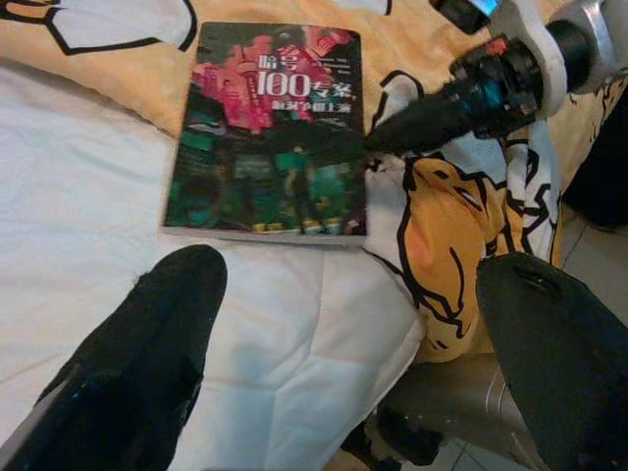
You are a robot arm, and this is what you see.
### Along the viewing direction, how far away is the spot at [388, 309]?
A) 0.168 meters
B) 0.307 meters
B)

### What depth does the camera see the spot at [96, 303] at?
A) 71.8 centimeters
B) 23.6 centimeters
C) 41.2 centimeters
B)

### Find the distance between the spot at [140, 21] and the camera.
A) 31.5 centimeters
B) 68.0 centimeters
A)

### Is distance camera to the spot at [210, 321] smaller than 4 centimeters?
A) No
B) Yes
A)

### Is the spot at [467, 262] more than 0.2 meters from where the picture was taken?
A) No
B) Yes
B)

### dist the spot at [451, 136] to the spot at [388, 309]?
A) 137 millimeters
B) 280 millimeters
A)

